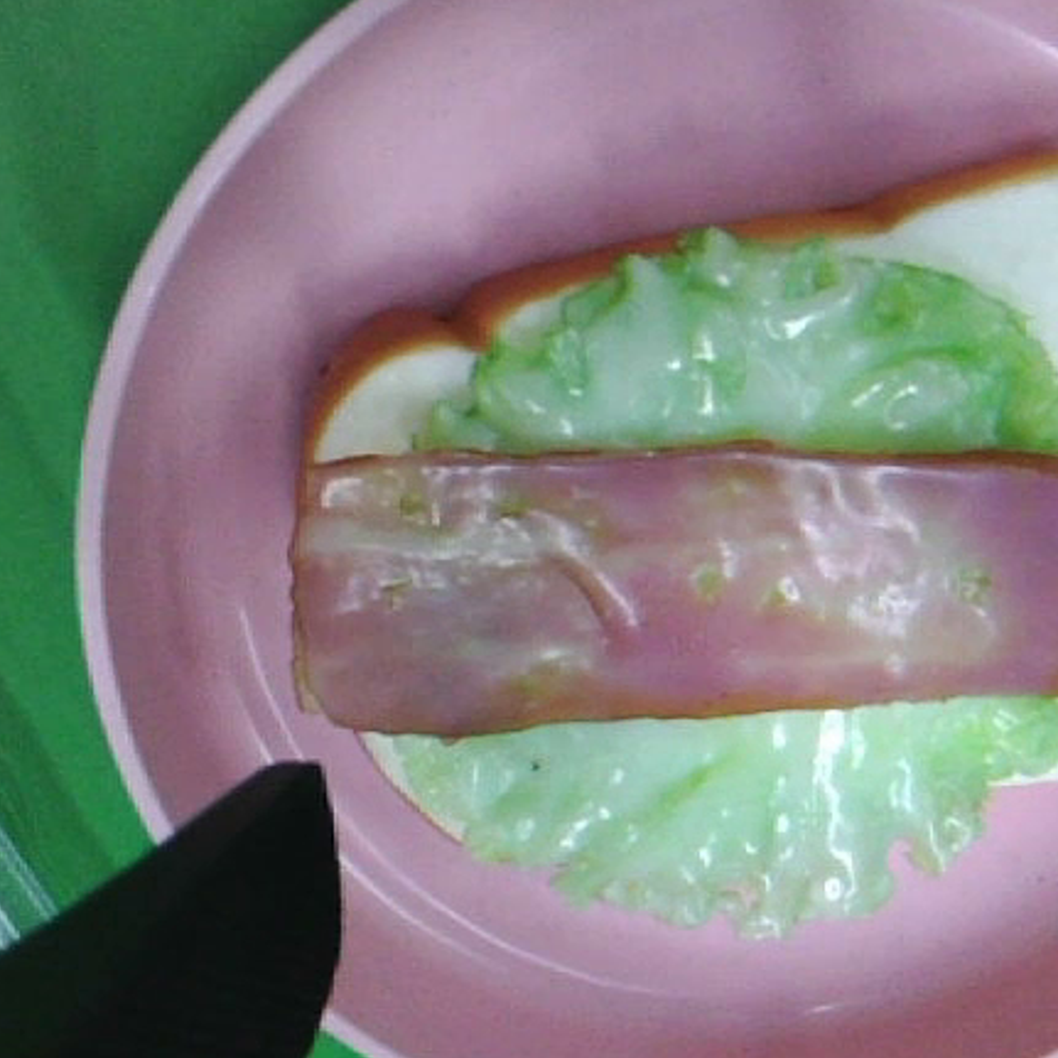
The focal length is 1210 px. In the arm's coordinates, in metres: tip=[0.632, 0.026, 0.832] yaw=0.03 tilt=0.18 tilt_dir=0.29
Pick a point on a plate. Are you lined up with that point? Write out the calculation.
Plate: pixel (452, 136)
Where the gripper would land: (623, 605)
Gap right in the picture ≈ -0.023 m
Gap up in the picture ≈ 0.066 m
Picture right, in the arm's axes = (cos(yaw), sin(yaw)) = (cos(0.03), sin(0.03)) = (1.000, 0.030)
Picture up, in the arm's axes = (-sin(yaw), cos(yaw)) = (-0.030, 1.000)
Move = gap right · picture right + gap up · picture up = -0.023 · (1.000, 0.030) + 0.066 · (-0.030, 1.000) = (-0.025, 0.065) m
Goal = tip + move = (0.632, 0.026) + (-0.025, 0.065) = (0.607, 0.091) m
Distance to move = √((-0.025)² + 0.065²) = 0.070 m
Lined up (within 0.02 m)? 0.070 ≥ 0.02, so no
